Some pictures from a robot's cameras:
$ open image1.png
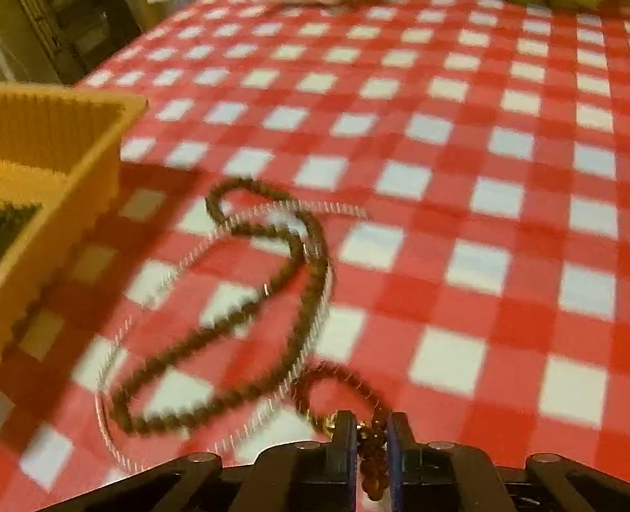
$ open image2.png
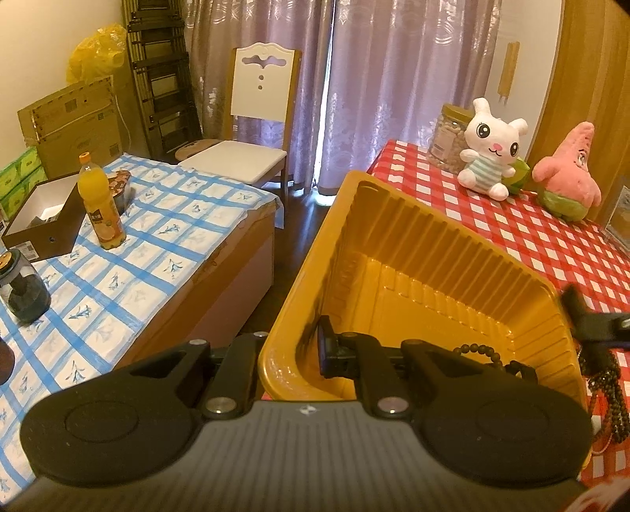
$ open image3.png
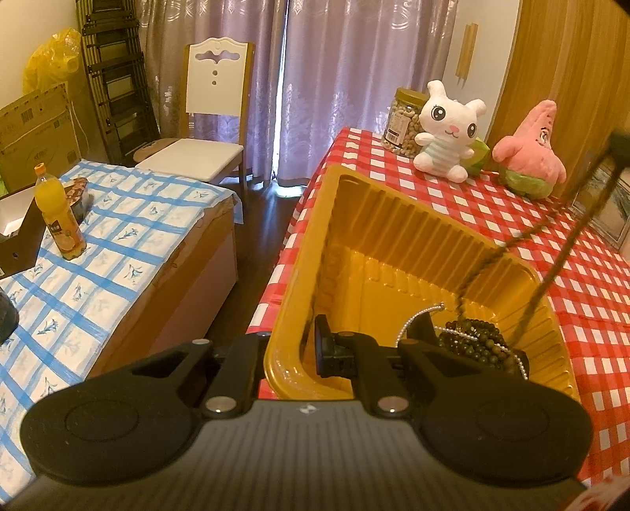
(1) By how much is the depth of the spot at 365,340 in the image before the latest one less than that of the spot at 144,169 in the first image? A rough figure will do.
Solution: 240 millimetres
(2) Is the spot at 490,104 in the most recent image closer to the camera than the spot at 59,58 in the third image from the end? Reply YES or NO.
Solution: YES
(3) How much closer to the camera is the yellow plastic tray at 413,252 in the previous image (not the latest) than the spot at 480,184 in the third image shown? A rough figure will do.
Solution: 297 millimetres
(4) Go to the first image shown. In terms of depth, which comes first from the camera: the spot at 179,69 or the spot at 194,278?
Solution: The spot at 194,278
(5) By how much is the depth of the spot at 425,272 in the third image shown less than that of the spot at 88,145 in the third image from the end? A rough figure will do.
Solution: 45 millimetres
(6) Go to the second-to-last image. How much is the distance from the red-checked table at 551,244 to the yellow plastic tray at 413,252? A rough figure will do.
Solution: 401 millimetres
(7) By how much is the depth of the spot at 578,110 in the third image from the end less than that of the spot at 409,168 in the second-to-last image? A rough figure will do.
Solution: 242 millimetres
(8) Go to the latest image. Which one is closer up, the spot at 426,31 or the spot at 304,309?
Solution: The spot at 304,309
